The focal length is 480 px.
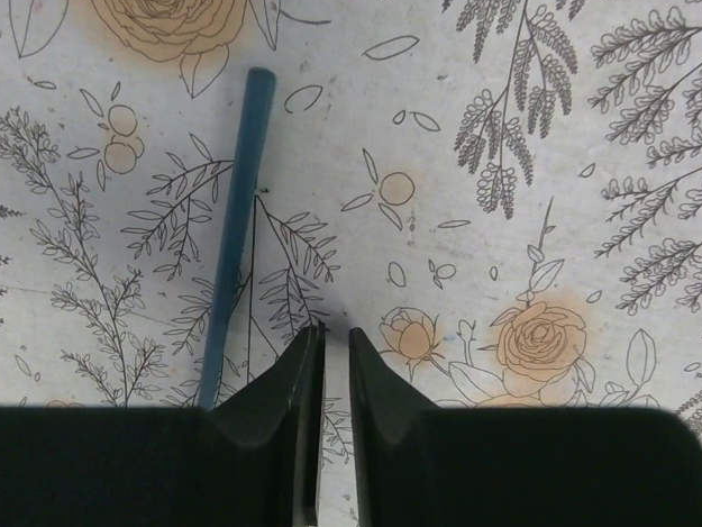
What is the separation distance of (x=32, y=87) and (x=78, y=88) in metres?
0.013

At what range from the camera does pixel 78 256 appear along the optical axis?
147mm

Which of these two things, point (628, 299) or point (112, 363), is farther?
point (112, 363)

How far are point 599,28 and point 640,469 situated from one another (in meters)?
0.110

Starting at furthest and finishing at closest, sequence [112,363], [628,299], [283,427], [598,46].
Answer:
[112,363]
[628,299]
[598,46]
[283,427]

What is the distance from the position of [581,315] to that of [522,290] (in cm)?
1.9

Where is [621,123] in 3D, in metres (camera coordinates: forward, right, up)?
(0.119, 0.066, 0.034)

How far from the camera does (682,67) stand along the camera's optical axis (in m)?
0.112

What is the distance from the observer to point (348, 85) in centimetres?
12.0

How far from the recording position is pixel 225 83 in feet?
0.400

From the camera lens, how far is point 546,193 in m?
0.127

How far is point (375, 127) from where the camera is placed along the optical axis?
0.406ft

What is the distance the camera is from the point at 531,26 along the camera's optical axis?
111 millimetres

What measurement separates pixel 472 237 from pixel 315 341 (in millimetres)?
53

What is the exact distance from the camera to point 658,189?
12.4cm

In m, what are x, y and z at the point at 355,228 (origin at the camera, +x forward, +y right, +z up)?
(0.136, 0.001, 0.010)

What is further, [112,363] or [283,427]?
[112,363]

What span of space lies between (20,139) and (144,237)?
1.66 inches

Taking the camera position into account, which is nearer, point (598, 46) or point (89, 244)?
point (598, 46)

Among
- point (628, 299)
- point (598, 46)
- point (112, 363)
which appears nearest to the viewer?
point (598, 46)

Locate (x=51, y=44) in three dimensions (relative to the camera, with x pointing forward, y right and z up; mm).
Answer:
(121, -77, 56)

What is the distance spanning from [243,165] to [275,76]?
2.5 cm

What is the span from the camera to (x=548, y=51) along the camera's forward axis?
113 millimetres
